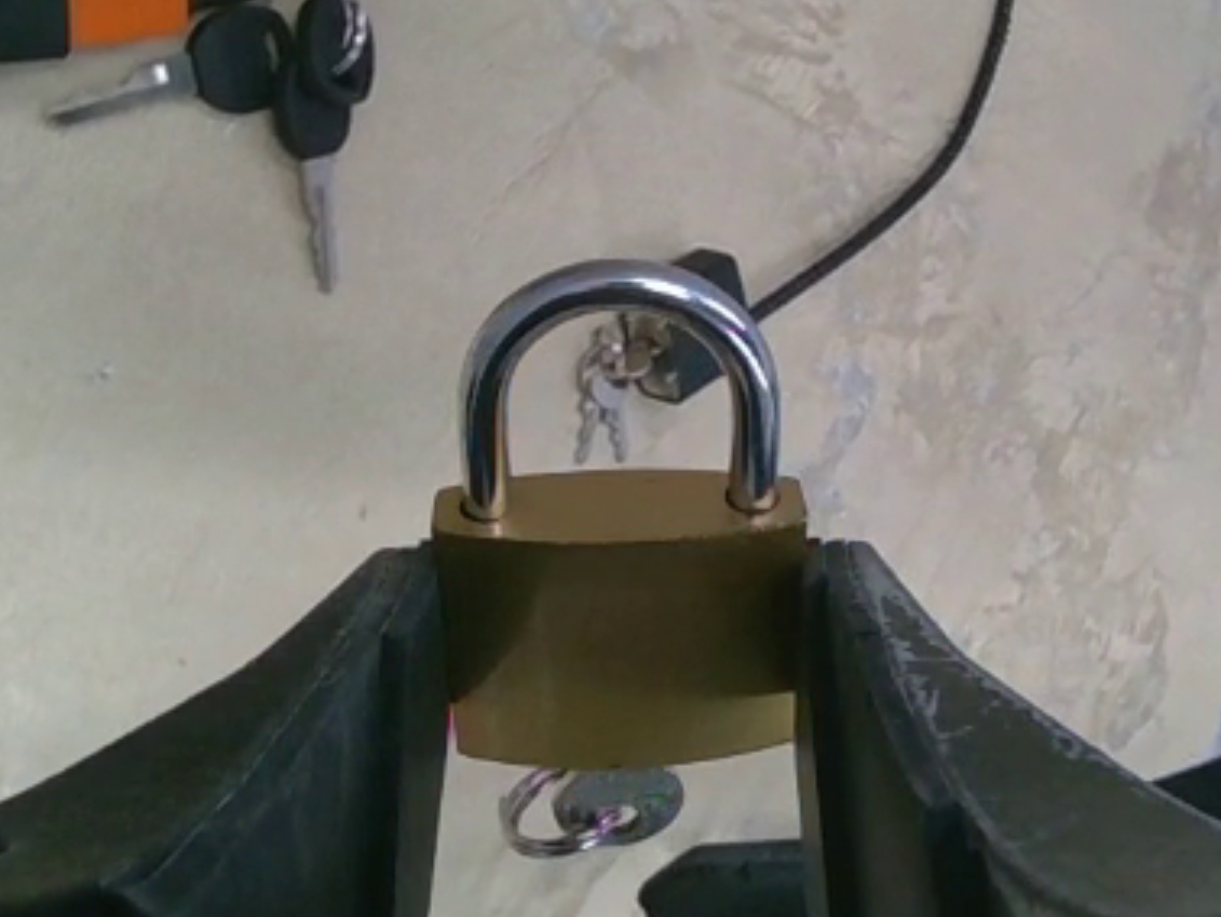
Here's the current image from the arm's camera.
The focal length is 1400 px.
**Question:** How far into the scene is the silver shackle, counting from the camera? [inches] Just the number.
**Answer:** 4.8

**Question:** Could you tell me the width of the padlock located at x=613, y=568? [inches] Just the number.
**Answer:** 1.4

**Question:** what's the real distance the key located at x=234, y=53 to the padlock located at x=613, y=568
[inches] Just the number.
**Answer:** 7.9

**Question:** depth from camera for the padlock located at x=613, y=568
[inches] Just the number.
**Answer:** 5.3

